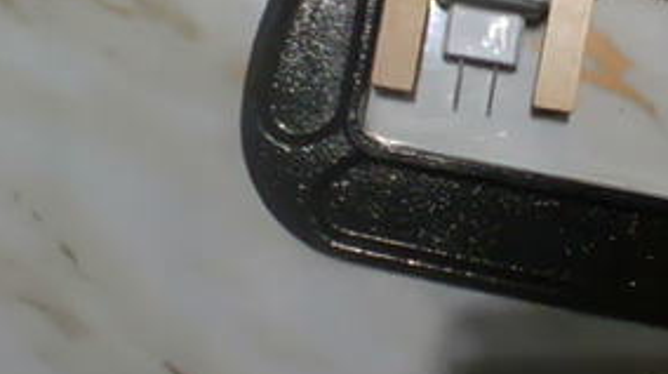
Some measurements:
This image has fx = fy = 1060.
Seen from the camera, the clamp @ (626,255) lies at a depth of 37 cm.
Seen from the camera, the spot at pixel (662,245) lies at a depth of 37 cm.
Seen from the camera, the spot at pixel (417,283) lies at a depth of 39 cm.
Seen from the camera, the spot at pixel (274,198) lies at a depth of 38 cm.
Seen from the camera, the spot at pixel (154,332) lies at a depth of 40 cm.
